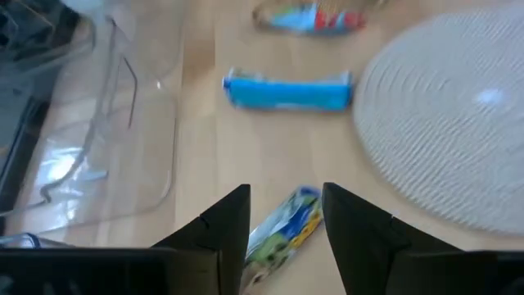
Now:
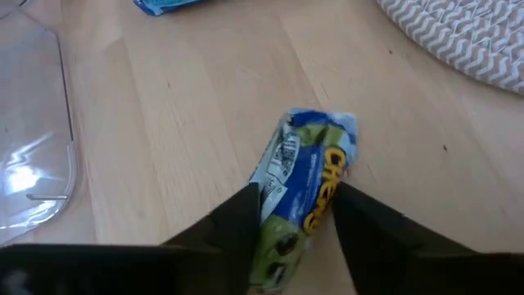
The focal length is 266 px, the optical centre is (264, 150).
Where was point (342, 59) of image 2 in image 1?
[335, 163]
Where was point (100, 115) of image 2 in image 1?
[192, 157]
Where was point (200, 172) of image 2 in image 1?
hidden
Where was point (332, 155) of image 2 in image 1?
[316, 213]
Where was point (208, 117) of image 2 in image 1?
[255, 175]
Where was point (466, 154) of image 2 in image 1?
hidden
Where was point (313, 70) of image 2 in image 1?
[318, 164]
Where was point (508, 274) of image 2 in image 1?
on the gripper
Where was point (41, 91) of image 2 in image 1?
[158, 132]
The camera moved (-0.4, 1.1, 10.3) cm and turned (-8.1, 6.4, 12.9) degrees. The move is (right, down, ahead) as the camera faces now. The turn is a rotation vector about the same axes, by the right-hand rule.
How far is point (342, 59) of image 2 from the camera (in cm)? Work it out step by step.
In image 1: (335, 163)
Lens distortion: small
Corrected for the turn = (335, 163) rotated by (8.1, -6.4, -12.9) degrees = (301, 113)
Parallax in y = 113 − 59 = 54 px
Pixels from centre = 113 − 150 = -37 px
Depth = (focal length × move down − pixels from centre × move ahead) ÷ parallax = (266 × 1.1 − (-37) × 10.3) ÷ 54 = (292.6 − (-381.1)) ÷ 54 = 673.7 ÷ 54 = 12.5 cm
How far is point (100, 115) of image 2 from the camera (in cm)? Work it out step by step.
In image 1: (192, 157)
Lens distortion: small
Corrected for the turn = (192, 157) rotated by (8.1, -6.4, -12.9) degrees = (158, 139)
Parallax in x = 158 − 100 = 58 px
Pixels from centre = 158 − 264 = -106 px
Depth = (focal length × move right − pixels from centre × move ahead) ÷ parallax = (266 × (-0.4) − (-106) × 10.3) ÷ 58 = (-106.4 − (-1091.8)) ÷ 58 = 985.4 ÷ 58 = 17.0 cm
